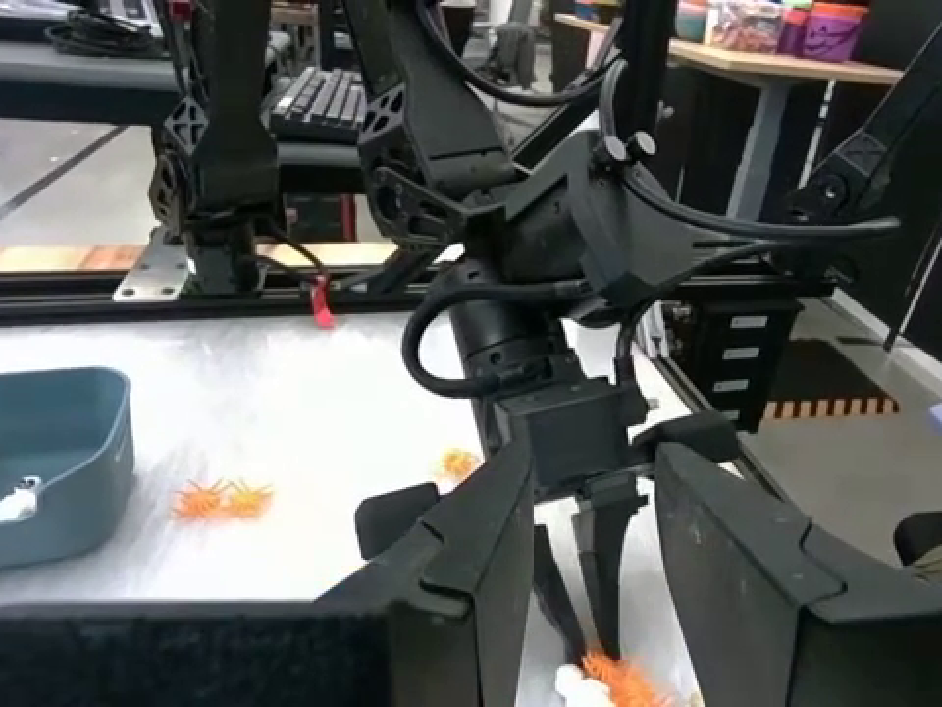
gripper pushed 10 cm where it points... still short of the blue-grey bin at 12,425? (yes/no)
yes
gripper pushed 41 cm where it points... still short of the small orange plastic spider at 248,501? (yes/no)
no
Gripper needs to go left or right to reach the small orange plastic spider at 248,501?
Left.
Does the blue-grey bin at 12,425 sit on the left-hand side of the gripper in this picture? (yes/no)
yes
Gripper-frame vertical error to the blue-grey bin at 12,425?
Down 10.5 cm.
